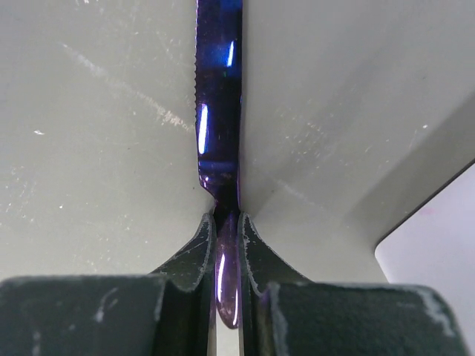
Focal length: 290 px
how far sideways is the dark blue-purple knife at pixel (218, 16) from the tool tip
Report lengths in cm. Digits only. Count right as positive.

-0.3

